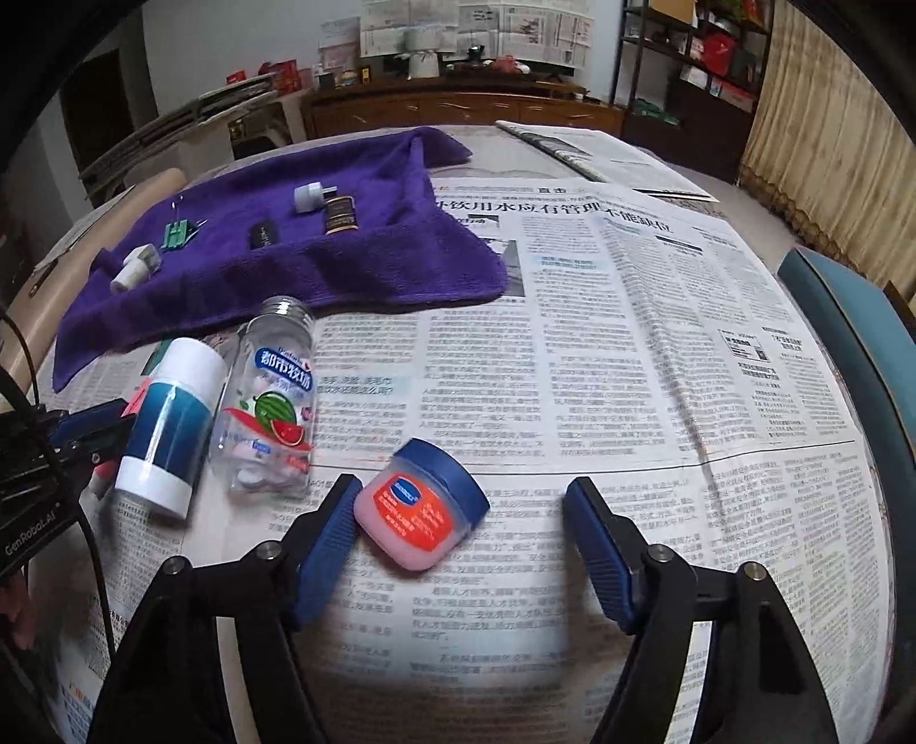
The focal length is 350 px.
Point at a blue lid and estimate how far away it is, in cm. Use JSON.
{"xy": [421, 453], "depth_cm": 10.5}
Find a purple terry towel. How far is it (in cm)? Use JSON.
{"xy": [408, 254], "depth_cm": 16.2}
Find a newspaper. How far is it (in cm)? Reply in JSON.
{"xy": [644, 357], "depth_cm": 16.1}
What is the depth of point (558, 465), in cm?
13.0
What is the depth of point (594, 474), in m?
0.13
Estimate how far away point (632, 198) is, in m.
0.27
